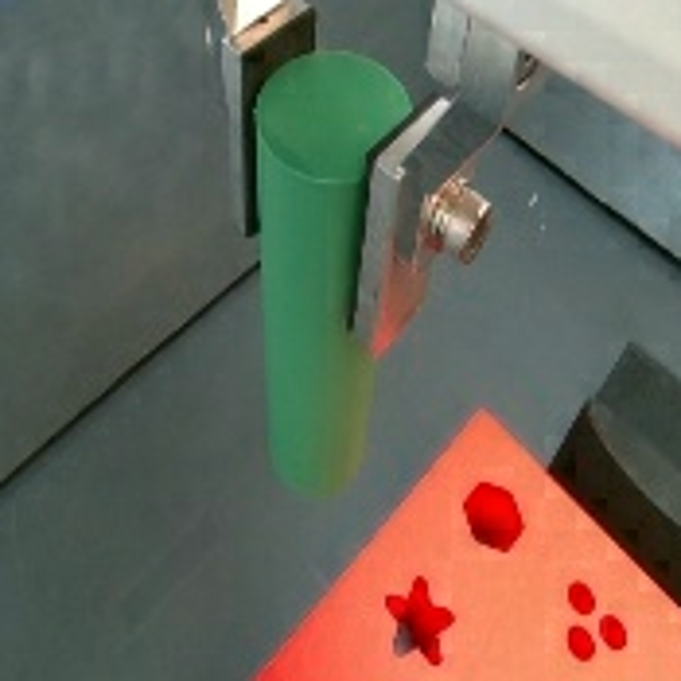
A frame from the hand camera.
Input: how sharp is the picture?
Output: a bit soft and low-res
Input: How far off is the spot at (33, 383) from whoever took this picture, in inches?
Output: 15.4 inches.
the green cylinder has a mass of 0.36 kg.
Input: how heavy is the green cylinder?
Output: the green cylinder is 0.36 kg.
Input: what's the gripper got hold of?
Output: it's holding a green cylinder between its metal fingers.
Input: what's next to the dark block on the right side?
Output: the red board with shaped holes is right next to it.
